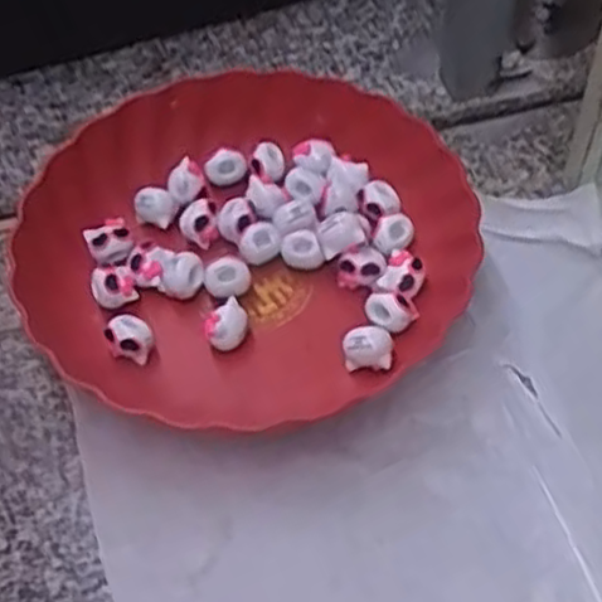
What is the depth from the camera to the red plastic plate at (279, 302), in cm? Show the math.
Edges: (7, 251), (482, 251)
Actual span across the view ≈ 26.6 cm
Apparent span = 482 - 7 = 475 px
Focal length ≈ 910 px
Depth = focal length × actual span / apparent span = 910 × 26.6 / 475 = 51.0 cm
